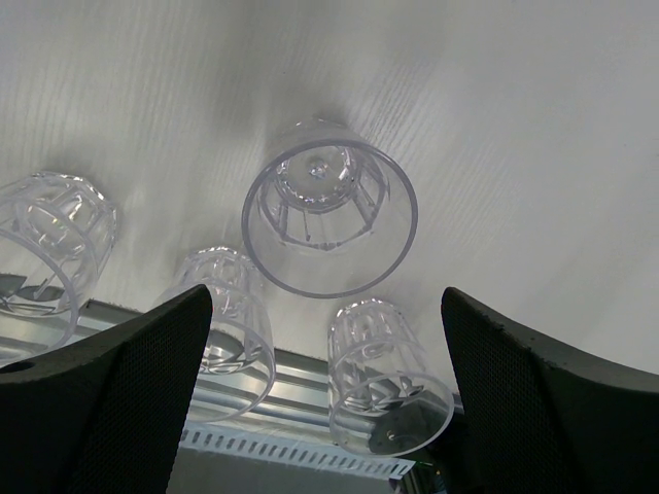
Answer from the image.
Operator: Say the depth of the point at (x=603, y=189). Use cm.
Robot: 30.2 centimeters
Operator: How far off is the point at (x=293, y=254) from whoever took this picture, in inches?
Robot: 11.7 inches
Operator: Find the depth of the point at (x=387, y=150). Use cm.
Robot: 26.7 centimeters
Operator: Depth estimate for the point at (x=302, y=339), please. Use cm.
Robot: 33.7 centimeters
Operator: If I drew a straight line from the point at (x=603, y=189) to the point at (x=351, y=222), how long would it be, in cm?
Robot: 19.4 centimeters
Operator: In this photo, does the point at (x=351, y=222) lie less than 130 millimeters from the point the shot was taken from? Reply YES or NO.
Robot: NO
